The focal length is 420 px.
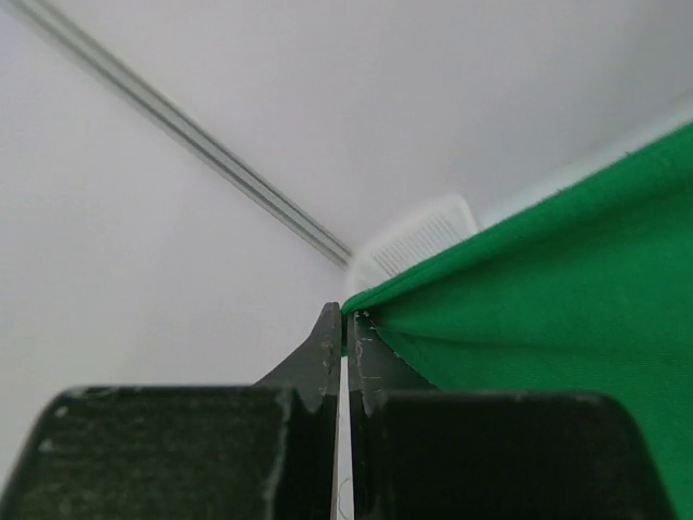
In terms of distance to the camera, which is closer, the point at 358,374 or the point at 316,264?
the point at 358,374

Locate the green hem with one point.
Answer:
[563,303]

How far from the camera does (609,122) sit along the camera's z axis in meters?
0.682

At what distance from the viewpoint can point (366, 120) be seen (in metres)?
0.667

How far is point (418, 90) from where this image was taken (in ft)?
2.078

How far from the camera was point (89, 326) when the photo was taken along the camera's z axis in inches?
15.86

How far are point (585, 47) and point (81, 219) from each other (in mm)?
699

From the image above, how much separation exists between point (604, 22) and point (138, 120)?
26.44 inches

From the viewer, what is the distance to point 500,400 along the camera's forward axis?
0.106ft

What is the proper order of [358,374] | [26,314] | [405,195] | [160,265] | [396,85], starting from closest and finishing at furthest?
[358,374] < [26,314] < [160,265] < [396,85] < [405,195]

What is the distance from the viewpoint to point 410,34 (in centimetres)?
57.5

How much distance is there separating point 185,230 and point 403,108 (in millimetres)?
376

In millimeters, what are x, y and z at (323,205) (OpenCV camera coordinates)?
(-58, -101, 786)

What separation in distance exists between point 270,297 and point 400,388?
1.918 ft

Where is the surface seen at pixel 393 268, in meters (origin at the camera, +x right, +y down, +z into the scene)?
(0.082, 0.019, 0.870)

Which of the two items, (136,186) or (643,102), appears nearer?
(136,186)

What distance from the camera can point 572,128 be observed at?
0.687 meters

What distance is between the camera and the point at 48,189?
438mm
